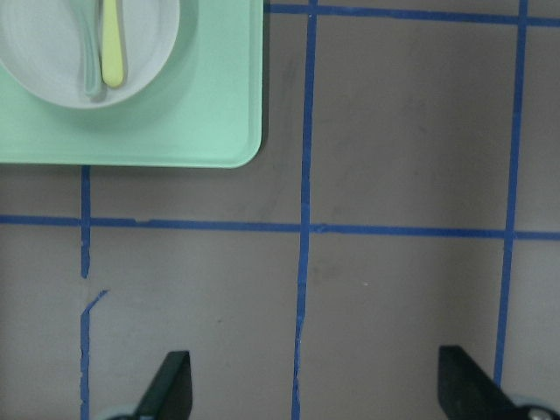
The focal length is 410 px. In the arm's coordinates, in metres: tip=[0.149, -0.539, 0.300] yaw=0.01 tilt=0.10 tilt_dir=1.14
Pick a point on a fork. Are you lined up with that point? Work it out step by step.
Fork: at (112, 45)
Where the gripper would land: (284, 257)
Gap right in the image ≈ -0.179 m
Gap up in the image ≈ 0.234 m
Image right, in the arm's axes = (cos(yaw), sin(yaw)) = (cos(0.01), sin(0.01)) = (1.000, 0.010)
Image up, in the arm's axes = (-sin(yaw), cos(yaw)) = (-0.010, 1.000)
Move = gap right * image right + gap up * image up = -0.179 * (1.000, 0.010) + 0.234 * (-0.010, 1.000) = (-0.181, 0.232) m
New position = tip + move = (0.149, -0.539) + (-0.181, 0.232) = (-0.032, -0.307) m
Length of the move = sqrt((-0.181)^2 + 0.232^2) = 0.294 m
Lined up (within 0.02 m)? 0.294 >= 0.02, so no
